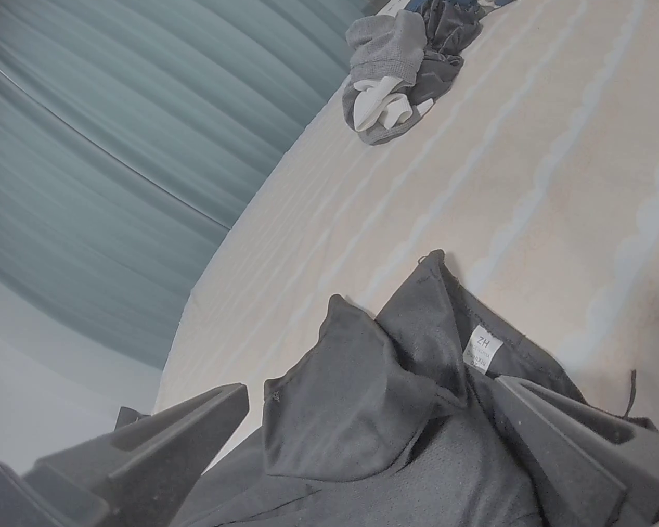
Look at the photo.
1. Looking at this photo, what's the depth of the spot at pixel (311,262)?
36.0 centimeters
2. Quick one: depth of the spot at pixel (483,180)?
18.4 centimeters
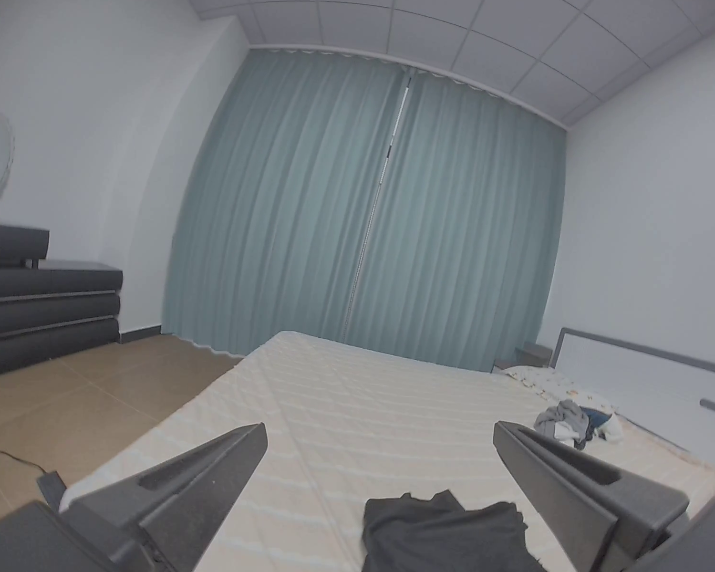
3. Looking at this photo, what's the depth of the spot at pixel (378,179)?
186.0 centimeters
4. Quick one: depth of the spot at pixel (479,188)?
184.1 centimeters
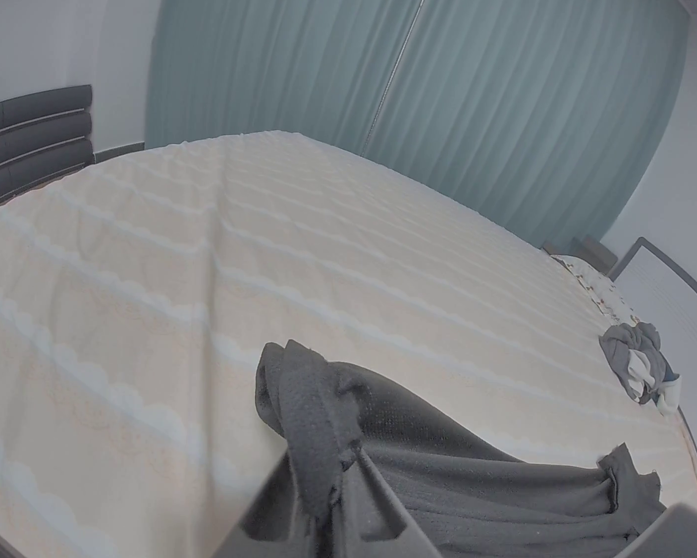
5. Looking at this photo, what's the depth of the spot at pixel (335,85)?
125.7 centimeters
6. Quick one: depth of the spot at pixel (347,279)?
28.7 centimeters
